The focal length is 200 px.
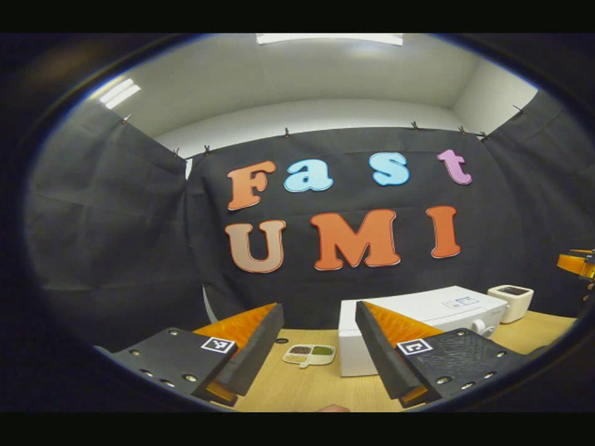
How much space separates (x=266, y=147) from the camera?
3.819ft

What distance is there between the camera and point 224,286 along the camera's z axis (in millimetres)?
1049

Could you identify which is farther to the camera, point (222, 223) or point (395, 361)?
point (222, 223)

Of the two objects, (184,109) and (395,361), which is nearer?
(395,361)

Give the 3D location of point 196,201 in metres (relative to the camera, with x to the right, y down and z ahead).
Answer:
(-0.662, -0.160, 1.177)

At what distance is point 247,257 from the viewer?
3.197 feet

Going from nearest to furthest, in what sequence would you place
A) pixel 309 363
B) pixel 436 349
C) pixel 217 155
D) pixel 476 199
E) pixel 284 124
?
pixel 436 349 < pixel 309 363 < pixel 476 199 < pixel 217 155 < pixel 284 124

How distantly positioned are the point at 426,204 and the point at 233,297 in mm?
1179

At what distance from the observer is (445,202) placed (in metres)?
0.783

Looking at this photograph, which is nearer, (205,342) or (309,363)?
(205,342)

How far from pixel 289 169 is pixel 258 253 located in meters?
0.530

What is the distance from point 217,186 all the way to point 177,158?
49.9cm

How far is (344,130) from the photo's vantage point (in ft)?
3.282

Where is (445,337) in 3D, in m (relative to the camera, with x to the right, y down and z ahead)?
(0.074, 0.067, 0.064)

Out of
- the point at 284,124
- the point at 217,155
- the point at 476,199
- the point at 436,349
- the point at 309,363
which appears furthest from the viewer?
the point at 284,124

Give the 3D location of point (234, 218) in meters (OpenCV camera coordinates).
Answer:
(-0.351, -0.030, 1.066)

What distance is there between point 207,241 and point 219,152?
0.726 meters

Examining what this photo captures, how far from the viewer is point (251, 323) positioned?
0.369 feet

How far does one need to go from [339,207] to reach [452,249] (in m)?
0.628

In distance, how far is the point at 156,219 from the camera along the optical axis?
894mm

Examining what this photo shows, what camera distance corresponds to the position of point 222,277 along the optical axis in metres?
1.059

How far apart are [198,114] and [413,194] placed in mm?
2223

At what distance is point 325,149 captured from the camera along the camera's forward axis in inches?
39.83
